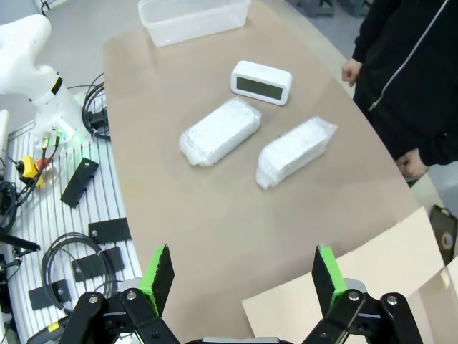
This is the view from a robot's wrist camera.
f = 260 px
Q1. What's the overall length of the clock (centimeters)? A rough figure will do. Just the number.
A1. 14

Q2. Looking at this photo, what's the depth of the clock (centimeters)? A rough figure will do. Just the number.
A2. 54

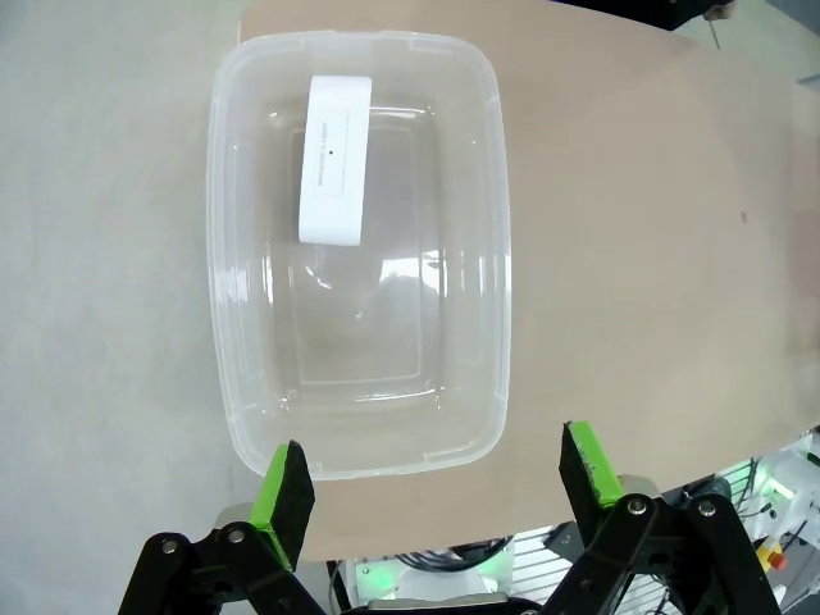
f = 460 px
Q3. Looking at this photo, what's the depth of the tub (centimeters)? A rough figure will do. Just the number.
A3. 34

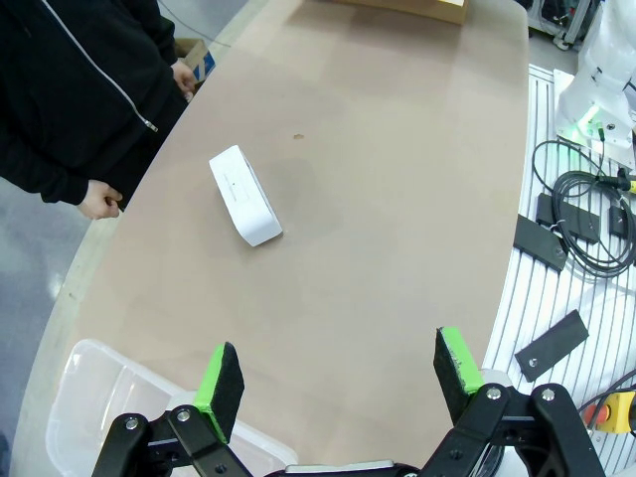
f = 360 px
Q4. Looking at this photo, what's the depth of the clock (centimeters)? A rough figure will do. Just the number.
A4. 45

